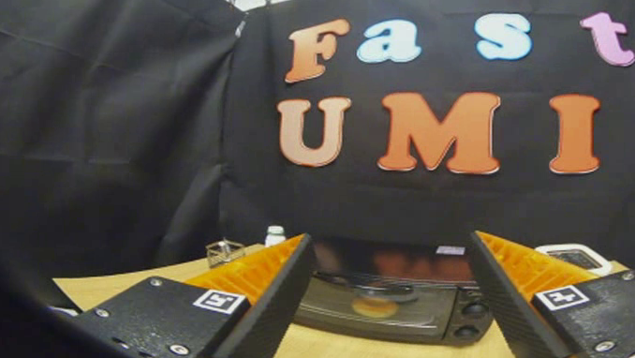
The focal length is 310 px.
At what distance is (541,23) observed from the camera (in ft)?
2.106

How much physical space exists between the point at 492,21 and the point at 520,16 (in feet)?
0.331

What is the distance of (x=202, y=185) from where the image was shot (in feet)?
3.847

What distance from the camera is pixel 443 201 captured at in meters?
0.859

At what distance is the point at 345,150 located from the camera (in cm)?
99.2

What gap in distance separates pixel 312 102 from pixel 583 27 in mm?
987

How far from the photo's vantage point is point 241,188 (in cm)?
121.6

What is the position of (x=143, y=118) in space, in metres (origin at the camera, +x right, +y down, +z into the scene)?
(-0.572, -0.186, 0.856)

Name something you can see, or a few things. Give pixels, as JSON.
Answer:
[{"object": "toaster oven", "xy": [384, 319]}, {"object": "small bottle", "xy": [274, 235]}]

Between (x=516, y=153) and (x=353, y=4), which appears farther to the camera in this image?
(x=353, y=4)

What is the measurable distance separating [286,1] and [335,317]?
49.75 inches

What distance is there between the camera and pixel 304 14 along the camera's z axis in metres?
1.039

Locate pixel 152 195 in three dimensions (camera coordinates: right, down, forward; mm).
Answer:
(-612, 92, 1008)

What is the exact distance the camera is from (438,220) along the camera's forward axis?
87.1 cm

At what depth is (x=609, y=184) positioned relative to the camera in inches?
23.72

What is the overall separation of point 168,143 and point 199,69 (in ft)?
1.073

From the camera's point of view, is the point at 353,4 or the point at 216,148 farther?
the point at 216,148

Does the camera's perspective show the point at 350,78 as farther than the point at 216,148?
No
